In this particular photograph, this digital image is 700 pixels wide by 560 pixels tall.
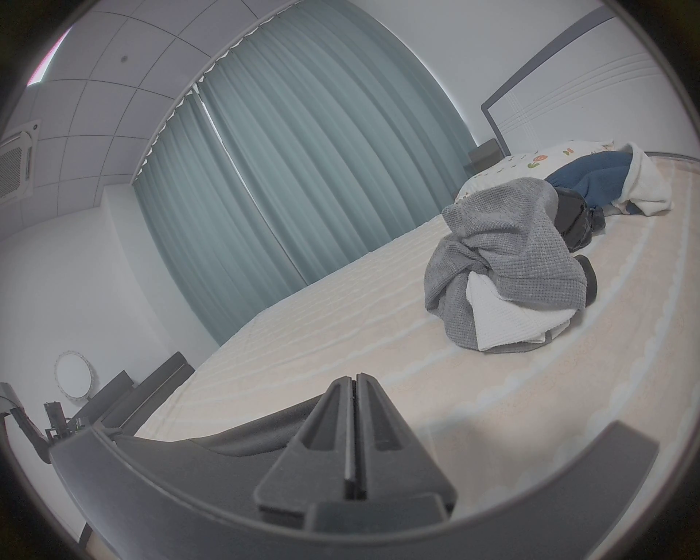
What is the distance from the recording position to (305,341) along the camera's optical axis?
0.455 metres

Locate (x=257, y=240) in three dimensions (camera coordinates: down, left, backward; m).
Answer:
(-0.339, 0.786, -1.505)

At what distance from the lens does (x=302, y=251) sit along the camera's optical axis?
149.3 centimetres

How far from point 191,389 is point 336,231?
1.286 metres

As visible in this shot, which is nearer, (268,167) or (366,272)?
(366,272)

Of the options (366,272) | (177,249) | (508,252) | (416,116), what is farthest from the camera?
(177,249)

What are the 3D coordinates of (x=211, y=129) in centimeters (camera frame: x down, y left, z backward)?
(-139.6, 128.0, -121.0)

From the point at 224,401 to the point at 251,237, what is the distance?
142.3 centimetres

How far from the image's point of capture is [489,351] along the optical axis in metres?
0.155

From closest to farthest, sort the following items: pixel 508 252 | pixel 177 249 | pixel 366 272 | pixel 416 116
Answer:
pixel 508 252
pixel 366 272
pixel 416 116
pixel 177 249

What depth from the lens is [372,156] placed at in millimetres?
1204

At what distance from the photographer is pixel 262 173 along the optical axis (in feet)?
4.310

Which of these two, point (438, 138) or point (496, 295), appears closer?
point (496, 295)

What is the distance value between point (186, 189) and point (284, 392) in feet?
7.121

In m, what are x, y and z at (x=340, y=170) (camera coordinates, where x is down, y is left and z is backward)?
(-0.794, 0.063, -1.256)

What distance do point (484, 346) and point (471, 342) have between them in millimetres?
20

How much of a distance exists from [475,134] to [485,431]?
181.2cm

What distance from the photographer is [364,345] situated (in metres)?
0.304

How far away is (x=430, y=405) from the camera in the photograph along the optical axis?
0.150 m

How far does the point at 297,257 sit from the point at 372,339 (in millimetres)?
1322

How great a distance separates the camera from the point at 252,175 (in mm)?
1327

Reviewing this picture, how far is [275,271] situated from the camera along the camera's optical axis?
1.577 metres

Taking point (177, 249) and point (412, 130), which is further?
point (177, 249)
